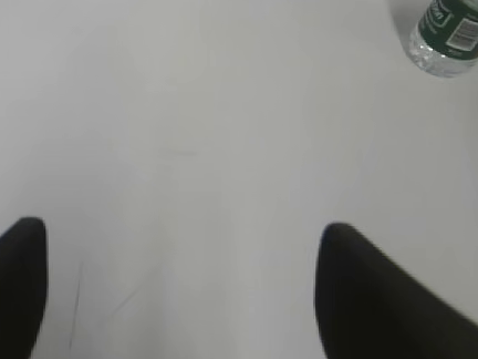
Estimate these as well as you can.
1. Please report the distance between the fingertips and the bottle. In cm, please.
38.4
